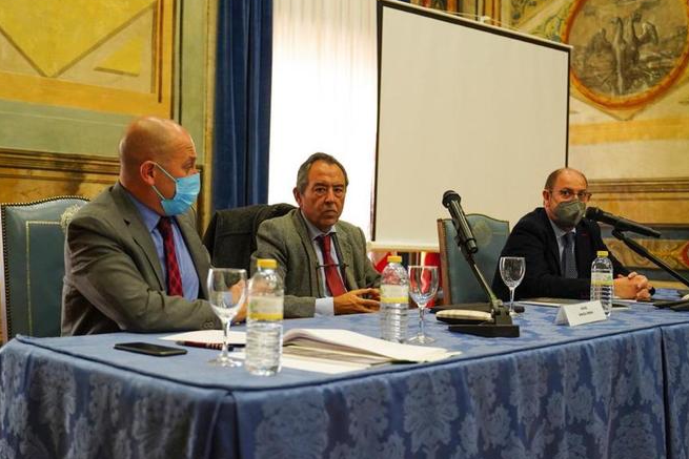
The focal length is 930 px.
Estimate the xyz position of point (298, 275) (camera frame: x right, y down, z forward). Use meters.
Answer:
(-0.17, 0.17, 3.37)

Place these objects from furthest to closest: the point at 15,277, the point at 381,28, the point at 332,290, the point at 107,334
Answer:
1. the point at 381,28
2. the point at 332,290
3. the point at 15,277
4. the point at 107,334

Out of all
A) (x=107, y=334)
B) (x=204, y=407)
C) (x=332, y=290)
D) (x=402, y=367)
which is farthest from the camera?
(x=332, y=290)

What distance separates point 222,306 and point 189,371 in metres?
0.14

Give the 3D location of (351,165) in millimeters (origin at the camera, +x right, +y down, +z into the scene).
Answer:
(51, -449, 6523)

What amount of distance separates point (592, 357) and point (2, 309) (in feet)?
5.26

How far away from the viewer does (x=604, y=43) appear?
665cm

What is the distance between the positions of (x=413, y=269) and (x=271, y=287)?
0.67m

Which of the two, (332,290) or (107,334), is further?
(332,290)

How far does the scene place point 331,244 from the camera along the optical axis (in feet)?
11.4

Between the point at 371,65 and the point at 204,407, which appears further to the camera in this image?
the point at 371,65

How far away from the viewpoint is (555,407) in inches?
80.1

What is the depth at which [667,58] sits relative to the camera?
6.36 m

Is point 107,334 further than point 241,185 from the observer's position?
No

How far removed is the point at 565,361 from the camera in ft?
6.80

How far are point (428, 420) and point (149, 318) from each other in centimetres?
77

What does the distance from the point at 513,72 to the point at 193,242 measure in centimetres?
398

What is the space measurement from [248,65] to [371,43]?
1235mm

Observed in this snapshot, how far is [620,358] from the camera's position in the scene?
2.26m

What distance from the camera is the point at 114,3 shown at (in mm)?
5097

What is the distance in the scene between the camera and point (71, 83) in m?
4.94

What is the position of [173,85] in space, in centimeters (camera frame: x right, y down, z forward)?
(-100, -84, 539)

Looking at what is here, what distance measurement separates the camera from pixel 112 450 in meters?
1.61
